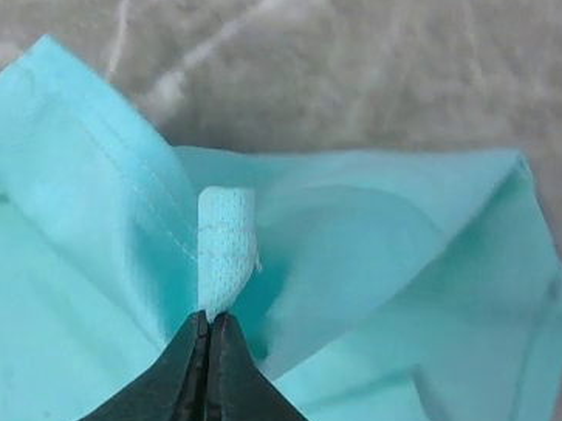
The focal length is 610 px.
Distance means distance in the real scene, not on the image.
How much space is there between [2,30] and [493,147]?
217 millimetres

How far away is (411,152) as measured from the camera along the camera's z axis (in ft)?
0.852

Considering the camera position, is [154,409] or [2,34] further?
[2,34]

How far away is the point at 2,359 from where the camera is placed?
258mm

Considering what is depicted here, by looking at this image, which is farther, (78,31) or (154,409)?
(78,31)

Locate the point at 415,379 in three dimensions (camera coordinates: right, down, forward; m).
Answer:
(0.055, 0.070, 0.252)

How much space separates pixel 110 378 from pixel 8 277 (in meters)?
0.064

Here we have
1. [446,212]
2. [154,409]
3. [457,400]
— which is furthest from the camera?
[457,400]

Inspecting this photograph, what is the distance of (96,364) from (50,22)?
15.1 centimetres

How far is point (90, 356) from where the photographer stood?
257 mm

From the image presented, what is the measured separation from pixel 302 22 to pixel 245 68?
0.030m

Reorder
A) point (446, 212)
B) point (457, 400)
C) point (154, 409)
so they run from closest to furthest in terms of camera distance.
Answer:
point (154, 409), point (446, 212), point (457, 400)

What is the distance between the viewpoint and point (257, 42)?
262 millimetres

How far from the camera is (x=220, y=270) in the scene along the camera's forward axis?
0.149 m

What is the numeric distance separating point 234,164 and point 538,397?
15.8cm

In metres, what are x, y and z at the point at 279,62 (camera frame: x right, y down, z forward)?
(-0.001, -0.062, 0.261)

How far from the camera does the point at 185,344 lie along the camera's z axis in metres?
0.116

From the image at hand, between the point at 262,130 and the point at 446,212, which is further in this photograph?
the point at 262,130

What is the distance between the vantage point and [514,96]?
0.259 metres

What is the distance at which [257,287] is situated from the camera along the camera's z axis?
17.8 cm

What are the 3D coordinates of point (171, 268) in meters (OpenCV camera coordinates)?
(-0.036, 0.019, 0.198)

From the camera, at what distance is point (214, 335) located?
4.87 inches

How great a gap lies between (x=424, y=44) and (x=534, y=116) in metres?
0.054
